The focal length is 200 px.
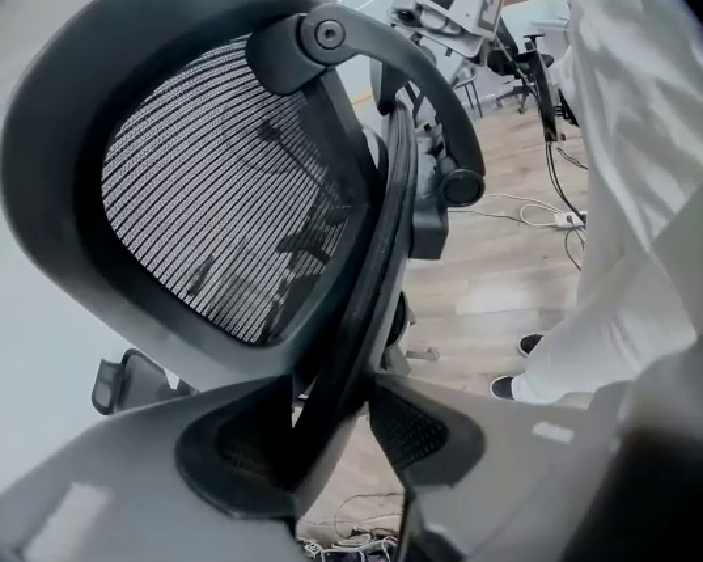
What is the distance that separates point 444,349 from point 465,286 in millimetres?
325

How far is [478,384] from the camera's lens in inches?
26.49

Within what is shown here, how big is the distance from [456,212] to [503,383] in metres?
0.98

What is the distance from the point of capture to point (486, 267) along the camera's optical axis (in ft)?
2.93

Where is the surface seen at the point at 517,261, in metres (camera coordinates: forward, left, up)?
(0.815, -0.808, 0.094)

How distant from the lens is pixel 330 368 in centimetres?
9.8

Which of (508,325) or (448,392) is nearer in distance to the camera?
(448,392)

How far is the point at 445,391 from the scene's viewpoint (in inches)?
3.15

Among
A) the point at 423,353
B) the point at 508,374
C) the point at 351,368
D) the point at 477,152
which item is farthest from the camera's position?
the point at 423,353

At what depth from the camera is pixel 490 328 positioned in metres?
0.76

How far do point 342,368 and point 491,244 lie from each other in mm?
1143

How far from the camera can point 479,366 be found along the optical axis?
709 mm

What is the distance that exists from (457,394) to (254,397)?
0.09 metres

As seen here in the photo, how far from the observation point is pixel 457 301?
901 millimetres

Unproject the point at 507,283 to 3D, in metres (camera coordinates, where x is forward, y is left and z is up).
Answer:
(0.802, -0.726, -0.012)

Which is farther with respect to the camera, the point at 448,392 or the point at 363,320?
the point at 363,320

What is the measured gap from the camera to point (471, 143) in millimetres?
206
